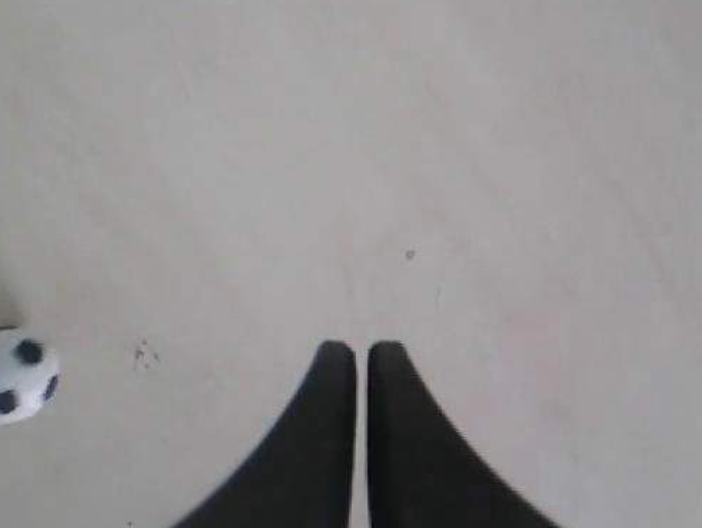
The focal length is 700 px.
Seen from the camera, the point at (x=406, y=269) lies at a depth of 13.1 inches.
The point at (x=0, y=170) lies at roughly 11.1 inches from the camera.
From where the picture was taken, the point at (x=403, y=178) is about 12.9 inches away.
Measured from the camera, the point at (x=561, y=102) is 13.6 inches away.
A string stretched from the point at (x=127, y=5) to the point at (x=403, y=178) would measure 5.5 inches.
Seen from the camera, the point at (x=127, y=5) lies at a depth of 11.2 inches.
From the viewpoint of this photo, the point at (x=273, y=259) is 12.4 inches away.
